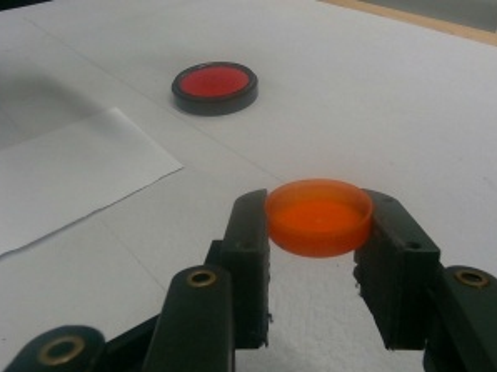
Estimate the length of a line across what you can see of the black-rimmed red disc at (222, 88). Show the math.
Real size ≈ 6.5 cm
Opposite edges: (172, 88), (256, 88)
Size in the image = 256 - 172 = 84 px
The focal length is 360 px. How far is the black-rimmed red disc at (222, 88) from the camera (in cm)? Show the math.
Depth = focal length · real size / size in the image = 360 · 6.5 / 84 = 27.9 cm
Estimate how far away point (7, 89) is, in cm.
31.2
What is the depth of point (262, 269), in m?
0.073
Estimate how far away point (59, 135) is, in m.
0.260
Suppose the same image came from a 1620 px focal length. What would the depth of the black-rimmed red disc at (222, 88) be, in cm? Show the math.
Depth = focal length · real size / size in the image = 1620 · 6.5 / 84 = 125.4 cm
